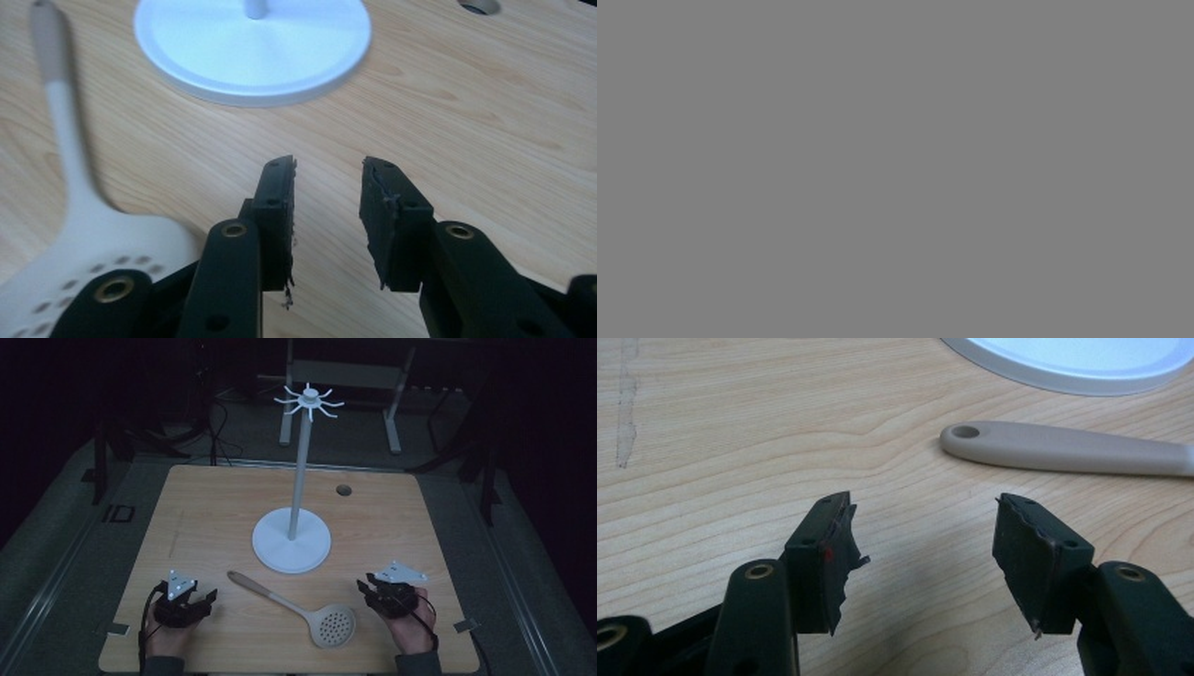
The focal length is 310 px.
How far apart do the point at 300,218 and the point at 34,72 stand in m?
0.235

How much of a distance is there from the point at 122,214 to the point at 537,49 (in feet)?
1.263

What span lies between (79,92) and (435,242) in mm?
262

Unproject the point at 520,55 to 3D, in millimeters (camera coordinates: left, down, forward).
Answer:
(-214, -110, 291)

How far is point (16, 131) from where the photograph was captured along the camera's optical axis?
0.205 meters

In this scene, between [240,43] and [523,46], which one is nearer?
[240,43]

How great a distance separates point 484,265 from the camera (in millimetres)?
60

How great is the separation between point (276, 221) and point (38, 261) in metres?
0.160

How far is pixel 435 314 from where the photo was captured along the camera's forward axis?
6.8 cm

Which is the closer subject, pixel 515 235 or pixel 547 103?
pixel 515 235

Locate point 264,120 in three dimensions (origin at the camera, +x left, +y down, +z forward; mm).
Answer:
(24, -37, 226)

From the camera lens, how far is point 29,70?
0.235 m

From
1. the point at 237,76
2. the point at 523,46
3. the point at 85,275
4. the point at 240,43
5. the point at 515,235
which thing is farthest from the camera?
the point at 523,46

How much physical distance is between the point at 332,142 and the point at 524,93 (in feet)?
0.603

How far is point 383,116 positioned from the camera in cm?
23.7

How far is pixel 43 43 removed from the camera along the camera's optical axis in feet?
0.768

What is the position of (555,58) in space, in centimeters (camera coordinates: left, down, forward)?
(-24.9, -10.7, 29.2)

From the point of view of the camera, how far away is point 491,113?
24.7 cm

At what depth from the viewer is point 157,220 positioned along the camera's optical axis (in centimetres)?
17.3

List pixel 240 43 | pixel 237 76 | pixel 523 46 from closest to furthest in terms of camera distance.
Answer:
pixel 237 76
pixel 240 43
pixel 523 46

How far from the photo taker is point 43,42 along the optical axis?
0.235m

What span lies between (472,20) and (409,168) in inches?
8.39

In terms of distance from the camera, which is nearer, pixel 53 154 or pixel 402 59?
pixel 53 154
